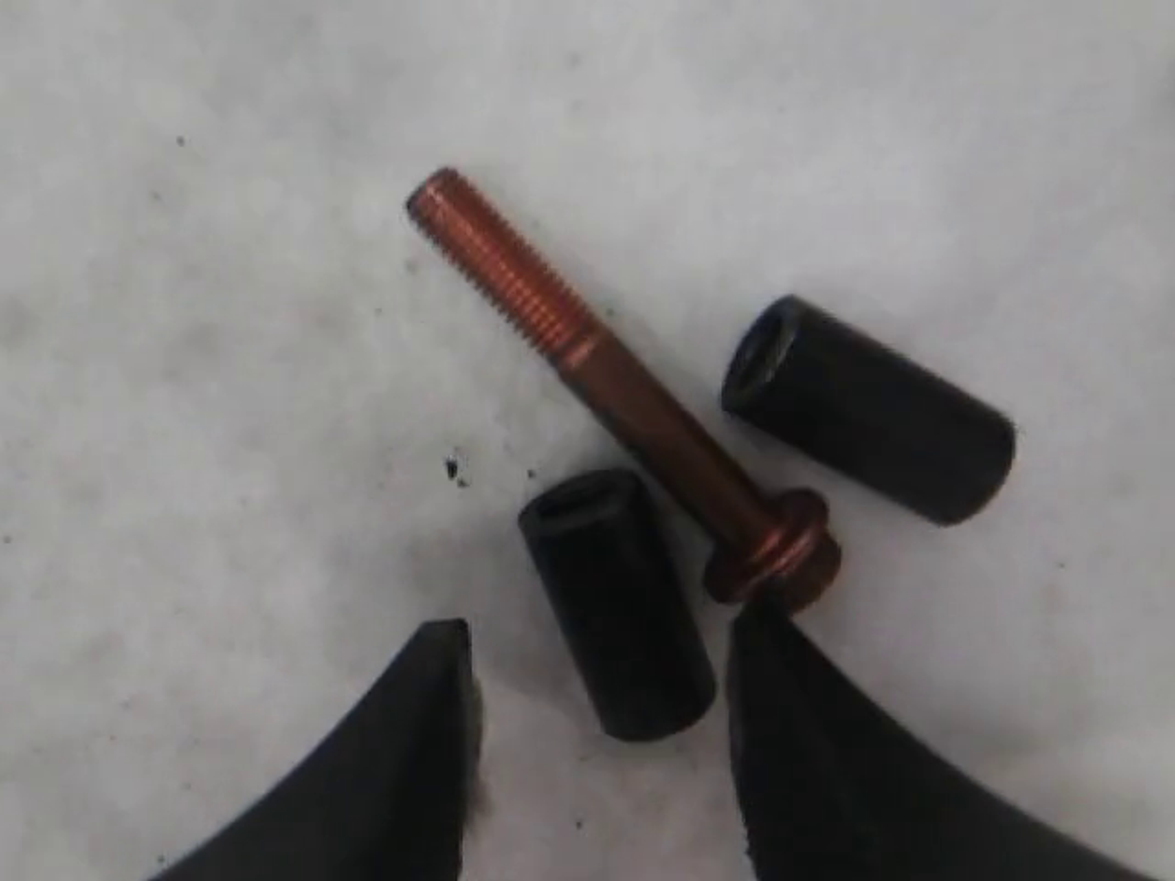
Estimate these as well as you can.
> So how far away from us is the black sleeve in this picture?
Around 0.107 meters
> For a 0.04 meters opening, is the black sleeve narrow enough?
Yes
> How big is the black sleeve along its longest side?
Around 0.034 meters
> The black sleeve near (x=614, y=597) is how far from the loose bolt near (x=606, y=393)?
Around 0.024 meters
